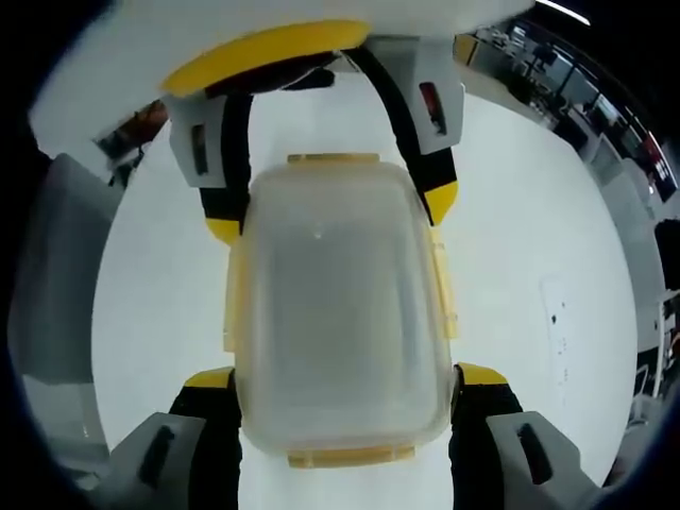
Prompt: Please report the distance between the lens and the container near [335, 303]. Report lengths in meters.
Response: Roughly 0.139 m.

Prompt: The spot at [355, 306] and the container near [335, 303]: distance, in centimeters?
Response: Around 1.3 cm.

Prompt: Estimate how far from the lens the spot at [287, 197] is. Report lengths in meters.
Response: 0.150 m.

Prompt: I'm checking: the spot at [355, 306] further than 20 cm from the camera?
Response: no

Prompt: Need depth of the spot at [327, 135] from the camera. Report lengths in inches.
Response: Estimated at 10.0 in.

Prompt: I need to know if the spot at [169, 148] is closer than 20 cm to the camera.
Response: no

